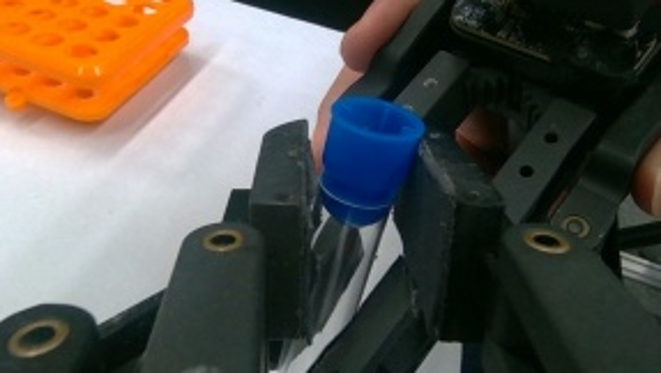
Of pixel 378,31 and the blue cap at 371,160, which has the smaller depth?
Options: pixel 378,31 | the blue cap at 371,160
the blue cap at 371,160

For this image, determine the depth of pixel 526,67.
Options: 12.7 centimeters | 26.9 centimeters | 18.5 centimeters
12.7 centimeters

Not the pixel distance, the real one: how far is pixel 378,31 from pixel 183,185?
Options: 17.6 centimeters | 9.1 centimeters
17.6 centimeters

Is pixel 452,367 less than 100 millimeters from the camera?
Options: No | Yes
No

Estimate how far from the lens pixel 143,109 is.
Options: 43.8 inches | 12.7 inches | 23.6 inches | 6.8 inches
12.7 inches

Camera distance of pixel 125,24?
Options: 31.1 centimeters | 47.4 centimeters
31.1 centimeters

